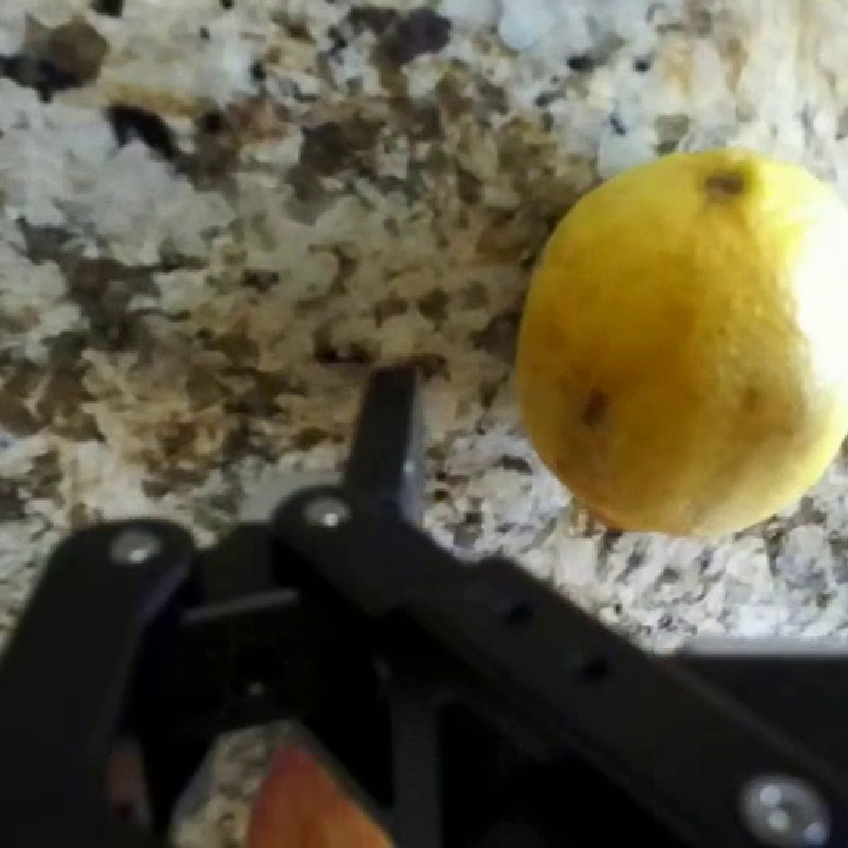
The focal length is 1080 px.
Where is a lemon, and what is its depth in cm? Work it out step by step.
Position in the image: (697, 341)
Edge pixels: (678, 537), (711, 151)
Span in pixels = √((711 − 678)² + (537 − 151)²) = 387 px
True span ≈ 6.3 cm
Distance from the camera = focal length × true span ÷ span in pixels = 1080 × 6.3 ÷ 387 = 17.6 cm
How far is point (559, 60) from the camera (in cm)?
19.0
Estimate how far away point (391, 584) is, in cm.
9.9
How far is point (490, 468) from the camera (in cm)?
22.6
